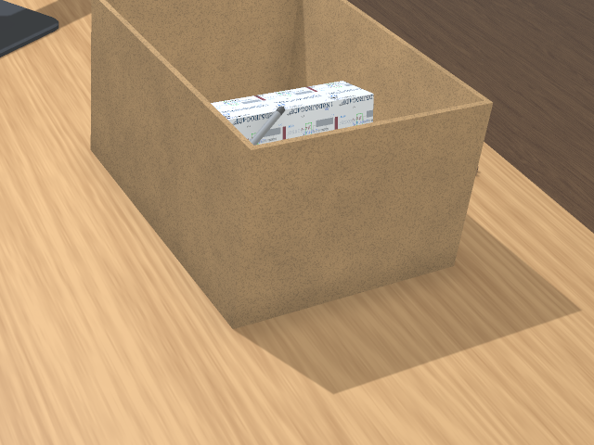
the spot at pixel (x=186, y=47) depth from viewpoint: 138.0 cm
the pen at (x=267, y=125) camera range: 115.5 cm
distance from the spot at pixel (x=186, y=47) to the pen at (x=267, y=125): 28.0 cm
